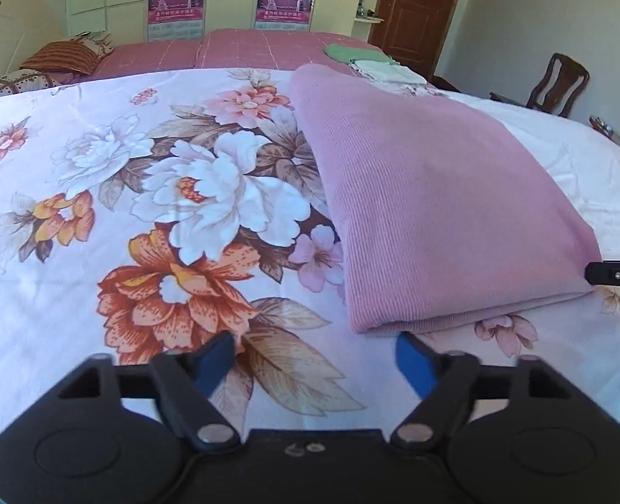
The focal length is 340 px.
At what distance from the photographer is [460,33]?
2531mm

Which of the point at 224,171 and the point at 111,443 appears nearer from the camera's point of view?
the point at 111,443

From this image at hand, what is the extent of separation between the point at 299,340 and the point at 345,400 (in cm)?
3.7

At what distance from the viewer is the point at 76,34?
1.484 m

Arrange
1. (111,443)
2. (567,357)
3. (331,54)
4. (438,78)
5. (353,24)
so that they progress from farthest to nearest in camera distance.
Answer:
(438,78)
(353,24)
(331,54)
(567,357)
(111,443)

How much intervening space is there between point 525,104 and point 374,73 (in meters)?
1.778

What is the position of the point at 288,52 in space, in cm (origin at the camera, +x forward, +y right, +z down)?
(124.6, -9.5, -83.8)

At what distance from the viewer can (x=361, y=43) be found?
1.577 meters

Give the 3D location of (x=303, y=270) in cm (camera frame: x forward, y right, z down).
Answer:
(18.7, -0.4, 1.0)

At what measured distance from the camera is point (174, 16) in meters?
1.682

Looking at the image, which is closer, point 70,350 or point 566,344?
point 70,350

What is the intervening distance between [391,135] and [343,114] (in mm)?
41

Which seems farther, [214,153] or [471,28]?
[471,28]

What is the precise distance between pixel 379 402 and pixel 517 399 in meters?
0.086

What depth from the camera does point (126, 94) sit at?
1.009 feet

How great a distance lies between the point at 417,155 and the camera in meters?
0.198

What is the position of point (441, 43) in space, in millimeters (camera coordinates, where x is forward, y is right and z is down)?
(2673, 1274, -2047)

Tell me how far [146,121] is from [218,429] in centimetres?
29.6

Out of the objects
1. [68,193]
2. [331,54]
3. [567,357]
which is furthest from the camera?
[331,54]

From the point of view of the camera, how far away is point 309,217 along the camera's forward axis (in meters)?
0.217

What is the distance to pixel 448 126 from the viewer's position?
10.62 inches

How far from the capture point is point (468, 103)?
0.435 metres

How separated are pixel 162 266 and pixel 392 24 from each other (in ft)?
10.312
